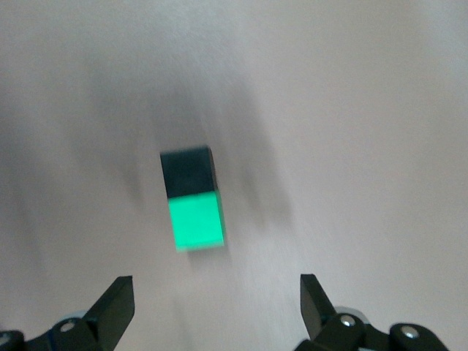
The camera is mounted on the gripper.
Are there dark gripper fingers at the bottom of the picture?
Yes, two of them.
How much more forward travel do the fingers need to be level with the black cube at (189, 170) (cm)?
3.8 centimeters.
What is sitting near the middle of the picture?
Something block-shaped, black and green.
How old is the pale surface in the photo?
Can't tell from the photo.
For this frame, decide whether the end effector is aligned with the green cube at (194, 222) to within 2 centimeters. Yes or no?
No.
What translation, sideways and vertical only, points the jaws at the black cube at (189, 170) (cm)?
Left 2.1 centimeters / up 6.0 centimeters.
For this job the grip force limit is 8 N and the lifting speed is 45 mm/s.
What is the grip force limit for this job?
8 N
